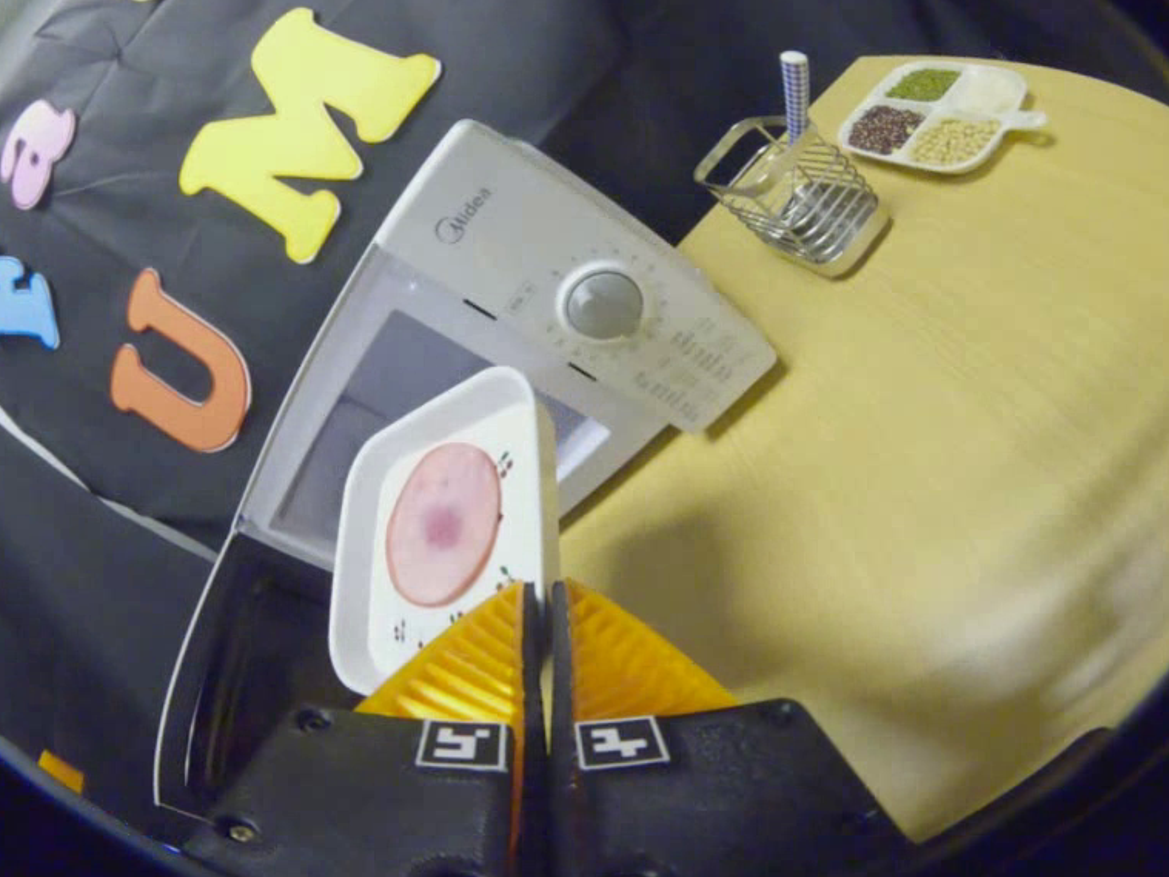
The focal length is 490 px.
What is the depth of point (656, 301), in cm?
24.0
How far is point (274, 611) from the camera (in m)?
0.32
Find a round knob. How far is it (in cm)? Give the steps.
Pixel: (607, 304)
Endpoints: (564, 305), (643, 305)
Apparent size = 643 - 564 = 79 px
Real size ~ 4.0 cm
Depth = focal length * real size / apparent size = 490 * 4.0 / 79 = 24.8 cm
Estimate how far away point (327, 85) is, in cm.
48.1
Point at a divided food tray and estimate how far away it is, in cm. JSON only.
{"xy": [887, 130], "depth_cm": 24.2}
